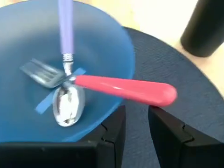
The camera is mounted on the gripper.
Would you say the spoon at x=69, y=103 sits under 10cm away from the camera? nope
What's the depth to the spot at x=117, y=137, in centimeters? Digits only. 6.2
For this image, determine the depth of the fork at x=49, y=70. (Unit: centimeters) Digits only. 19.3
Quick one: depth of the spot at x=115, y=121, in centimeters? Digits only. 7.5
What is the depth value of the spot at x=44, y=82, in centimeters? Digits only. 18.6
How far from the camera would you say the spot at x=7, y=39 is, in centimeters? Digits only. 16.9
Depth reading at the spot at x=9, y=38, in centimeters? Digits only. 16.9
How much is the distance from the spot at x=115, y=121 to the spoon at x=69, y=103, in centimeters? Digits only. 10.0
